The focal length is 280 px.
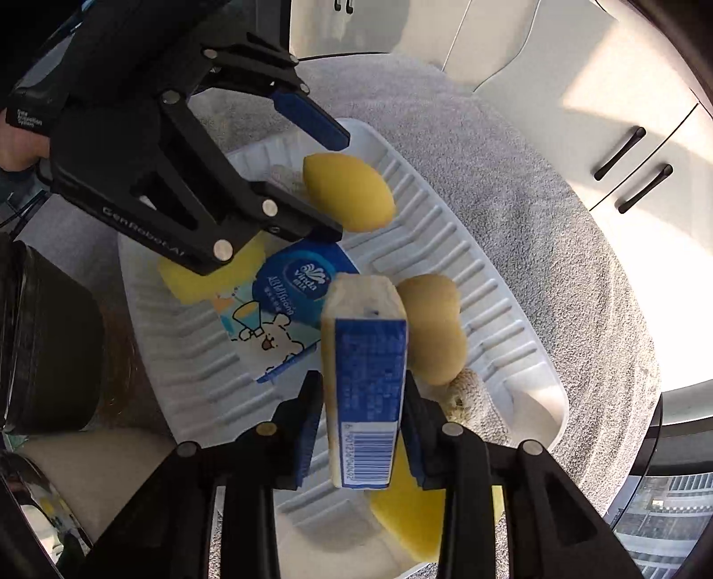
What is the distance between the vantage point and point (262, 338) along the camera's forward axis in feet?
0.399

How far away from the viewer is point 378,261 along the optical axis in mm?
173

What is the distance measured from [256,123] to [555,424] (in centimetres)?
34.6

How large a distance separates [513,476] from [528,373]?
0.110 meters

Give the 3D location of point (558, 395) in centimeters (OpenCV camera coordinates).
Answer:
(12.7, 5.5, 13.2)

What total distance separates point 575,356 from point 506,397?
92mm

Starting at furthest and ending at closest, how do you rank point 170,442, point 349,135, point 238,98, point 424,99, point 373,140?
point 424,99 > point 238,98 > point 373,140 > point 349,135 > point 170,442

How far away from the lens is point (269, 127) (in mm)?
204

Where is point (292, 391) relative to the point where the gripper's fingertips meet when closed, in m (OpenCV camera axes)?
(-0.036, 0.009, 0.012)

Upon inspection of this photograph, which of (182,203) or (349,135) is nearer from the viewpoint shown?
(182,203)

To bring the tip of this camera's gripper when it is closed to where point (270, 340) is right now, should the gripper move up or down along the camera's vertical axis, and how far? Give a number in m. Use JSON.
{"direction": "up", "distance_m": 0.022}

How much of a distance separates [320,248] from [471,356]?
11.3 cm

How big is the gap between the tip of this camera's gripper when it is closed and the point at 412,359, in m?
0.030

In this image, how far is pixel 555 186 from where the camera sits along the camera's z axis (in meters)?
0.247

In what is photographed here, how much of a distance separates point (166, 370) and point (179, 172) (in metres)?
0.098

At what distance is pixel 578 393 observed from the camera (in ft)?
0.544

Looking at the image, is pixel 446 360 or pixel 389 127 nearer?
pixel 446 360

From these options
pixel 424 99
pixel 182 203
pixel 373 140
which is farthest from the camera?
pixel 424 99

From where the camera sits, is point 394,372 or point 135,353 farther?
point 135,353

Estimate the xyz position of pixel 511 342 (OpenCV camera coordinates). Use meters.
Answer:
(0.096, 0.021, 0.151)

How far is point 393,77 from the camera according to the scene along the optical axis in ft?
0.888

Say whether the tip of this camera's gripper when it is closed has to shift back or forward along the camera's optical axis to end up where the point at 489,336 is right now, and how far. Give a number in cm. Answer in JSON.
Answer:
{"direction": "forward", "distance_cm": 3.3}

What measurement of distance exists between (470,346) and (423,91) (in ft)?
1.063

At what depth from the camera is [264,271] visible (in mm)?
131

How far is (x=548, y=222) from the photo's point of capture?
0.220m

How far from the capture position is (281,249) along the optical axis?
0.445 feet

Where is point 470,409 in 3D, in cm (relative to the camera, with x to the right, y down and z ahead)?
(5.8, 5.2, 12.6)
